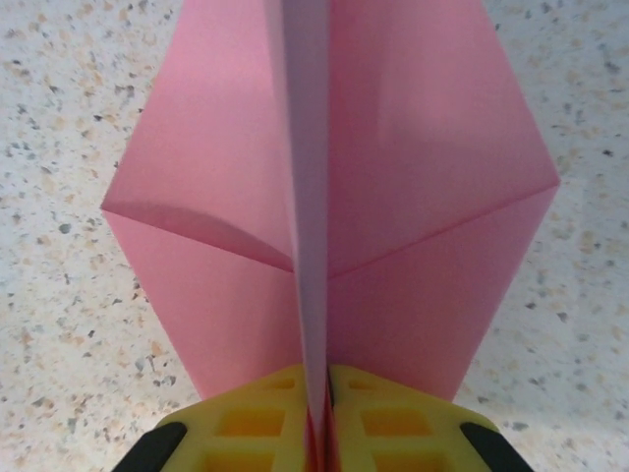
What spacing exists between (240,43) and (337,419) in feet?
0.264

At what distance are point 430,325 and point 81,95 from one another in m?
0.116

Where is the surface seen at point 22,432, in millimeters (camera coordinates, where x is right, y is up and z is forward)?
(-87, -57, 113)

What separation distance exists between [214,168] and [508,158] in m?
0.067

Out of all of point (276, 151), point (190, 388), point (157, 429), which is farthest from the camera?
point (190, 388)

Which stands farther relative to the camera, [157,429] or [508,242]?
[508,242]

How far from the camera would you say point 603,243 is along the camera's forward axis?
0.099 meters

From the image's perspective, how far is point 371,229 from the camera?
8.9cm

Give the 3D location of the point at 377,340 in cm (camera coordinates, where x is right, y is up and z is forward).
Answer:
(1.4, -2.3, 9.0)

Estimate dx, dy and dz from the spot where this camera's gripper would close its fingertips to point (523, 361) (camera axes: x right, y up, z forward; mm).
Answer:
(53, 3, 8)

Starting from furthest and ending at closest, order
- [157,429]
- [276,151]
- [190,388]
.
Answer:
[190,388], [276,151], [157,429]

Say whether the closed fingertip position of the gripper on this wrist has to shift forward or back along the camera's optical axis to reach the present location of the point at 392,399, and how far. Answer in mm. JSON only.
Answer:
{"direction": "back", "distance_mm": 23}

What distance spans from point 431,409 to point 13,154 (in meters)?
0.131

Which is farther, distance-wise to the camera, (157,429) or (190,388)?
(190,388)

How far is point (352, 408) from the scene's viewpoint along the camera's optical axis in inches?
2.64

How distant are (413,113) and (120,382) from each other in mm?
108

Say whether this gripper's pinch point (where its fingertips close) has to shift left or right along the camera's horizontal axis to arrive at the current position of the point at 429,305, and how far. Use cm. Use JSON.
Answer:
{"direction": "right", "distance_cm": 2.5}

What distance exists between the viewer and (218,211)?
0.086 meters

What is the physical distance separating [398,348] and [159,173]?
0.224 ft

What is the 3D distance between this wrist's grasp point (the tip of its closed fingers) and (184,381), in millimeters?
42

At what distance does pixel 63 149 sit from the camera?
111 millimetres

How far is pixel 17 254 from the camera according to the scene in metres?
0.113

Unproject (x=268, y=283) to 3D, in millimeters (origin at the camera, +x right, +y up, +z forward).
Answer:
(-11, -10, 86)

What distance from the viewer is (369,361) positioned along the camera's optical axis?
0.090 metres

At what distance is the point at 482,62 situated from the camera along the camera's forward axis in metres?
0.085

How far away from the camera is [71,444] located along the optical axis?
112 mm

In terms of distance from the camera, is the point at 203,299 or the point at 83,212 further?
the point at 83,212
